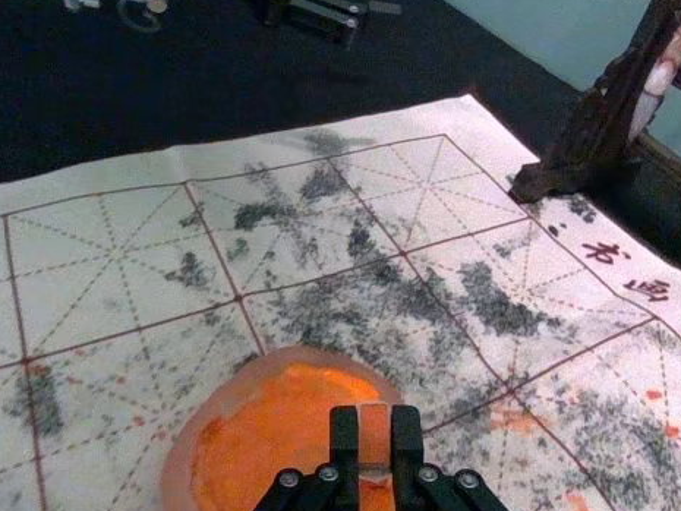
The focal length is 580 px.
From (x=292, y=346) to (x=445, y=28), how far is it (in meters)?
0.43

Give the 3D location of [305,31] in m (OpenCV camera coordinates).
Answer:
(-0.019, -0.120, 0.306)

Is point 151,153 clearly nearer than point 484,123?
Yes

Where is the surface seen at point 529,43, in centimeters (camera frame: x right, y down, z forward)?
(18.1, -20.4, 54.3)

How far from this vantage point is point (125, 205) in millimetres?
333

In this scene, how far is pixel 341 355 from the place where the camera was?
0.28 m

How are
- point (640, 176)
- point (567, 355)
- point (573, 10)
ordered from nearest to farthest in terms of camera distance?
point (567, 355)
point (640, 176)
point (573, 10)

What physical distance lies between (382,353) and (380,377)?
2.8 cm

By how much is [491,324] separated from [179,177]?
20.5 centimetres

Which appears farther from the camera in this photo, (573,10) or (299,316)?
(573,10)

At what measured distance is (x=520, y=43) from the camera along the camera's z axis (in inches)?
21.74

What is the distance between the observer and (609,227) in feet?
1.21

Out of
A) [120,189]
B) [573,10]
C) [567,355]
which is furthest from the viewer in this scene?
[573,10]

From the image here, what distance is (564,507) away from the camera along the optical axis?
23.1 centimetres

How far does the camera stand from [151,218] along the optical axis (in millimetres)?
327

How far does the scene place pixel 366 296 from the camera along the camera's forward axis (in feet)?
1.00

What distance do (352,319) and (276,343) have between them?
0.135ft

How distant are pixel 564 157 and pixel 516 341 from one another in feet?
0.46

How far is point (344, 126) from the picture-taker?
0.42 metres

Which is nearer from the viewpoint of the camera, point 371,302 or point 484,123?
point 371,302

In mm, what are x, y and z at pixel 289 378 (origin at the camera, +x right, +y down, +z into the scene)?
(-22, 52, 247)

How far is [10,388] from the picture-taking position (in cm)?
24.5

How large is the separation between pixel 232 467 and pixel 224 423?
19 mm
